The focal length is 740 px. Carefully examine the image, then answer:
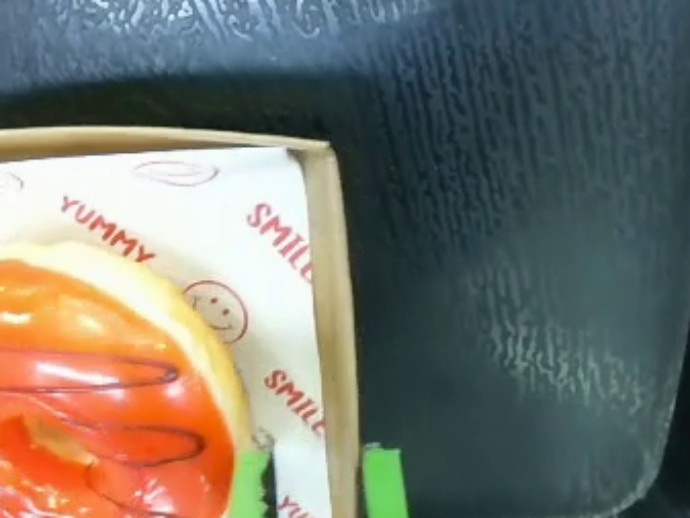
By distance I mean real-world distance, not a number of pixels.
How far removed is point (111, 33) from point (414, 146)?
0.237 feet

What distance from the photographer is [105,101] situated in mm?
162

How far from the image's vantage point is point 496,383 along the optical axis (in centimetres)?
19.0

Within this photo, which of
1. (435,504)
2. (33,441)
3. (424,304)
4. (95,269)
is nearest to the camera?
(95,269)

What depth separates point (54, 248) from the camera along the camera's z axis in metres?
0.14

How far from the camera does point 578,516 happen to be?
8.28 inches

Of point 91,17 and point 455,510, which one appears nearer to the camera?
point 91,17

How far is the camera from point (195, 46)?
156 mm

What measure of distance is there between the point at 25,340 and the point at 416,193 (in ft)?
0.30

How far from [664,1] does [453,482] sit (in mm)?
140

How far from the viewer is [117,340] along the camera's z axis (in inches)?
5.45

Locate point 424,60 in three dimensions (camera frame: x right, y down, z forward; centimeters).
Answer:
(1.7, -4.2, 15.5)

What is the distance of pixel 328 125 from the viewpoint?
0.16m

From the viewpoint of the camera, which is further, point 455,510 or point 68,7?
point 455,510

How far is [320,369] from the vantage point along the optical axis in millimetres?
158

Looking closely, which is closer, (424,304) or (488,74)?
(488,74)

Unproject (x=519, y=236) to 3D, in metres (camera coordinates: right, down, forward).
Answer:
(0.041, -0.005, 0.171)

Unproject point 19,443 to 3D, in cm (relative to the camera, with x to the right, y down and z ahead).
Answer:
(-7.6, 4.3, 15.8)

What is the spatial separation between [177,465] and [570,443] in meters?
0.11

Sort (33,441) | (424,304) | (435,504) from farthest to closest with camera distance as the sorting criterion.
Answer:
(435,504) → (424,304) → (33,441)

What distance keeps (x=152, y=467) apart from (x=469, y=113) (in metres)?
0.10

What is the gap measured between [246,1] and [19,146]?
0.06m

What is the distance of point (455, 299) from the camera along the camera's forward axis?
180 mm
